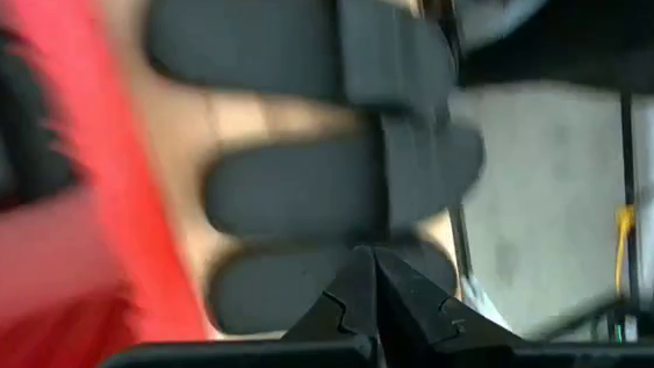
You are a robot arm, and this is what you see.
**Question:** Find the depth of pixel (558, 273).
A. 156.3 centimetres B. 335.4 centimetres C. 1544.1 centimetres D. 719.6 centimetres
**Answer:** A

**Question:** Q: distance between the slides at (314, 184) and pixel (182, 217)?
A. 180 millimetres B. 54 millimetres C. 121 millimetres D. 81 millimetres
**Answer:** C

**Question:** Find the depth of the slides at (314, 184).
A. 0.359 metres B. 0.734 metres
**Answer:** A

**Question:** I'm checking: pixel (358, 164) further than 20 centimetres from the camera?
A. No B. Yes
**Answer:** B

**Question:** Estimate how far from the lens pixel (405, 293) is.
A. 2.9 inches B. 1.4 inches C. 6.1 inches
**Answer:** A

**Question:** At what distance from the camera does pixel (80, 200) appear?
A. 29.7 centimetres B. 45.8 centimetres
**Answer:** A

